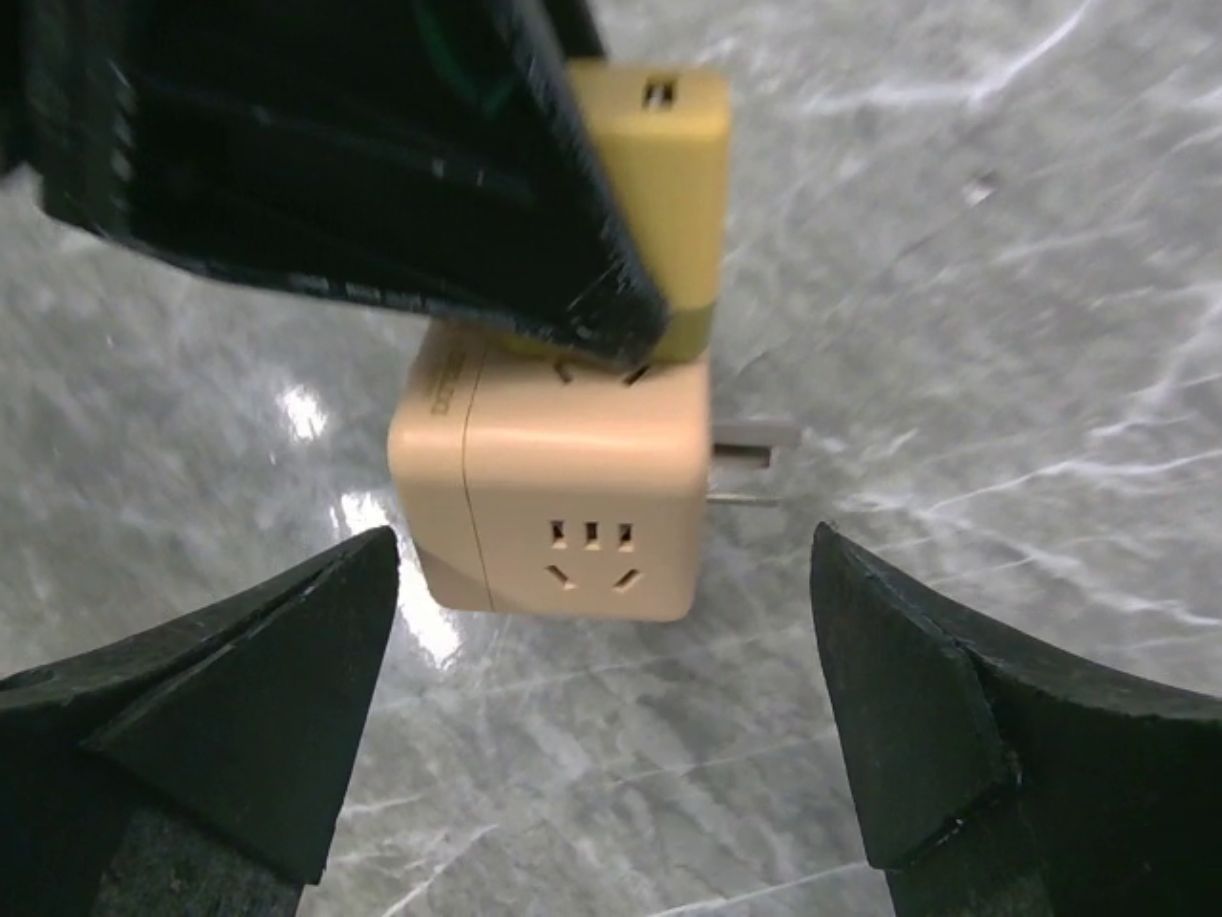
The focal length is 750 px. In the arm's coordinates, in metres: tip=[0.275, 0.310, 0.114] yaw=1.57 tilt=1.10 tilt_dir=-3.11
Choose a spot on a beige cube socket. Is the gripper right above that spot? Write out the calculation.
Beige cube socket: at (564, 488)
Where the gripper would land: (598, 547)
Offset right in the picture ≈ -0.004 m
Offset up in the picture ≈ 0.008 m
Picture right, in the arm's axes = (cos(yaw), sin(yaw)) = (cos(1.57), sin(1.57)) = (0.001, 1.000)
Picture up, in the arm's axes = (-sin(yaw), cos(yaw)) = (-1.000, 0.001)
Move = offset right · picture right + offset up · picture up = -0.004 · (0.001, 1.000) + 0.008 · (-1.000, 0.001) = (-0.008, -0.004) m
Target = tip + move = (0.275, 0.310) + (-0.008, -0.004) = (0.267, 0.306) m
Distance to move = √((-0.008)² + (-0.004)²) = 0.009 m
Lined up (within 0.02 m)? 0.009 < 0.02, so yes
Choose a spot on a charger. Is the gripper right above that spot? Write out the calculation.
Charger: at (669, 182)
Where the gripper would land: (598, 547)
Offset right in the picture ≈ 0.016 m
Offset up in the picture ≈ 0.051 m
Picture right, in the arm's axes = (cos(yaw), sin(yaw)) = (cos(1.57), sin(1.57)) = (0.001, 1.000)
Picture up, in the arm's axes = (-sin(yaw), cos(yaw)) = (-1.000, 0.001)
Move = offset right · picture right + offset up · picture up = 0.016 · (0.001, 1.000) + 0.051 · (-1.000, 0.001) = (-0.051, 0.016) m
Target = tip + move = (0.275, 0.310) + (-0.051, 0.016) = (0.224, 0.326) m
Distance to move = √((-0.051)² + 0.016²) = 0.053 m
Lined up (within 0.02 m)? 0.053 ≥ 0.02, so no
